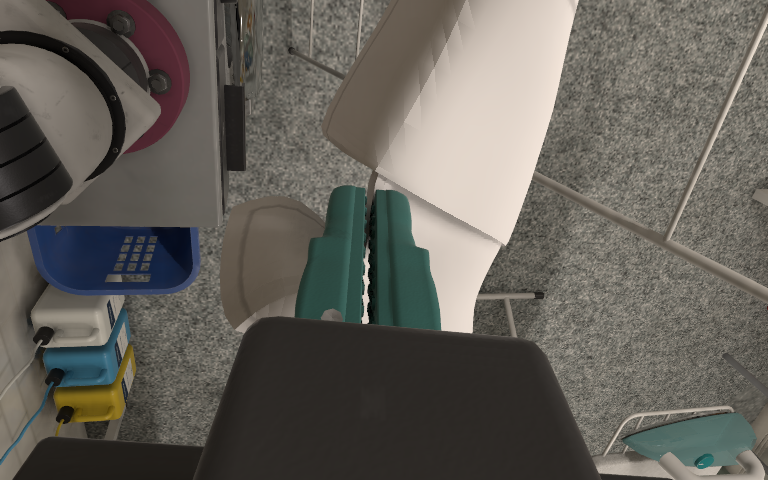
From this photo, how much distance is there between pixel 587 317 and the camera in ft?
6.936

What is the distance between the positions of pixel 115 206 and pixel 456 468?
67.6 cm

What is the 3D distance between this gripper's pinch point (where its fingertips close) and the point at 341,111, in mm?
49

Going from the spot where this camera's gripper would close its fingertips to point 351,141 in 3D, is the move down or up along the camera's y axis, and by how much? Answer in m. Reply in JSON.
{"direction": "up", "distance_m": 0.025}

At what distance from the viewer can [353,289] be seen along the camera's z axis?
11.2 centimetres

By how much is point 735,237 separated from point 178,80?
226.8 centimetres

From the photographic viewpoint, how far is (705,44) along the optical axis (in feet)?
5.225

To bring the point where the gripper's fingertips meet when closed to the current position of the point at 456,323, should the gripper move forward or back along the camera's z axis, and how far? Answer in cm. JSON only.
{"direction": "forward", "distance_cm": 5.1}

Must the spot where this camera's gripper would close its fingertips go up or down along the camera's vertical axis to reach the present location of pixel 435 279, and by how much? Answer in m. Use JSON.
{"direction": "down", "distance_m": 0.026}

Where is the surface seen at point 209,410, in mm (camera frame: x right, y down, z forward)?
(-689, 673, 1958)

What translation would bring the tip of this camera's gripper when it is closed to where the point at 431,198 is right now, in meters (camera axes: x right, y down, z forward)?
(0.022, -0.005, 0.006)

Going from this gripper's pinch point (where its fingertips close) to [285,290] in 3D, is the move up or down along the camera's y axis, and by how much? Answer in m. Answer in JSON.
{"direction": "down", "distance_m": 0.027}

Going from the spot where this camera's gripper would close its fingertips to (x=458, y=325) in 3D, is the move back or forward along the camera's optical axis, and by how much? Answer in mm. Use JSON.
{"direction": "forward", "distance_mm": 52}

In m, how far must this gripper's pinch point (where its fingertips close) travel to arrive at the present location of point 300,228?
0.039

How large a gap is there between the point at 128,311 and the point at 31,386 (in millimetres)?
335

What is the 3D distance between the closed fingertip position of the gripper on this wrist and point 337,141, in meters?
0.036

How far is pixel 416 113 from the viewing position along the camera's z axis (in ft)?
0.531

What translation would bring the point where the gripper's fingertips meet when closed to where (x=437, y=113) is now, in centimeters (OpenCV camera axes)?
(2.3, -3.2, -0.5)

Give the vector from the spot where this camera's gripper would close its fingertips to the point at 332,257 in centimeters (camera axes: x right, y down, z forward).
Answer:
(-0.7, 1.4, -4.7)

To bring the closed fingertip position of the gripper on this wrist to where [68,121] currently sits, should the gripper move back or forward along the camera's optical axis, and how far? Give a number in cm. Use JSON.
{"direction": "forward", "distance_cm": 17.8}
